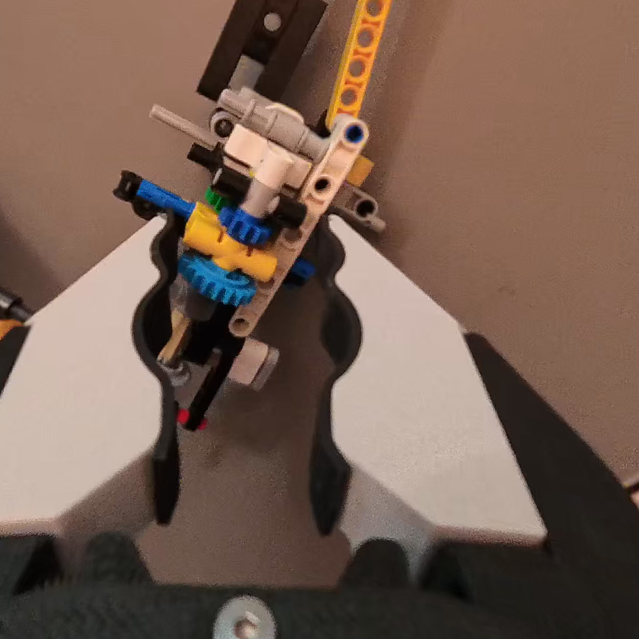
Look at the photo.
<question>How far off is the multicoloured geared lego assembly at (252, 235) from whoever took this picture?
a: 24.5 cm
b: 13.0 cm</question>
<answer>b: 13.0 cm</answer>
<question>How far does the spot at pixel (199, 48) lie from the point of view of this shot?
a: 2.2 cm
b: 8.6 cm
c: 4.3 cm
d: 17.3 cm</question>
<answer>d: 17.3 cm</answer>
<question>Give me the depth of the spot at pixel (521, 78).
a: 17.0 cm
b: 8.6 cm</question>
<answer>a: 17.0 cm</answer>
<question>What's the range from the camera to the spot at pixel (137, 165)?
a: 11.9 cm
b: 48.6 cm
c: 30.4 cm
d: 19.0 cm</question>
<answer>d: 19.0 cm</answer>
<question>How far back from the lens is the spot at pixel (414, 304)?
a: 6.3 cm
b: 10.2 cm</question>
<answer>b: 10.2 cm</answer>
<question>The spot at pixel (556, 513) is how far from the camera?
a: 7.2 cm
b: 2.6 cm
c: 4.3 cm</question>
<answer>a: 7.2 cm</answer>
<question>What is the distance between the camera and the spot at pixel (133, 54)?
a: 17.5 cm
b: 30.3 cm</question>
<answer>a: 17.5 cm</answer>
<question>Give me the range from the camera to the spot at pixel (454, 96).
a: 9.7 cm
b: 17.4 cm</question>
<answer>b: 17.4 cm</answer>
